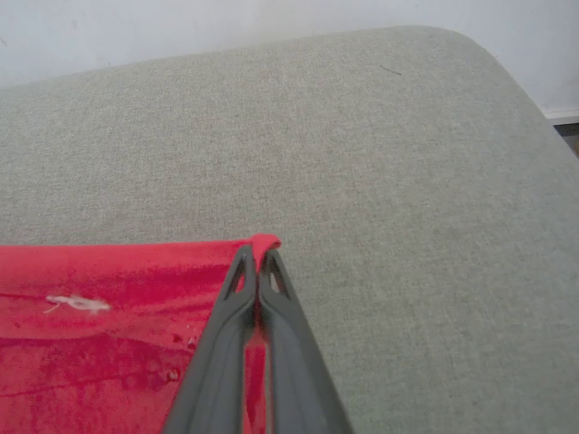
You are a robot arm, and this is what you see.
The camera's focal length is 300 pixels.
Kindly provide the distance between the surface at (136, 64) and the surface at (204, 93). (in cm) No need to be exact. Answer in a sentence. A string stretched from the surface at (136, 64) to the surface at (204, 93) would measure 11 cm.
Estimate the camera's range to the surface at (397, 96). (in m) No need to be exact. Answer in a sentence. The surface at (397, 96) sits 0.25 m from the camera.
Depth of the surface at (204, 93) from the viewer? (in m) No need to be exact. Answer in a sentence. Looking through the camera, the surface at (204, 93) is about 0.25 m away.
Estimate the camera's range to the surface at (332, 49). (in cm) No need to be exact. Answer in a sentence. The z-distance from the camera to the surface at (332, 49) is 30 cm.
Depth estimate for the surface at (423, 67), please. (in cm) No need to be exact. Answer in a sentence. In this image, the depth of the surface at (423, 67) is roughly 28 cm.
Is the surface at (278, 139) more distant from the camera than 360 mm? no
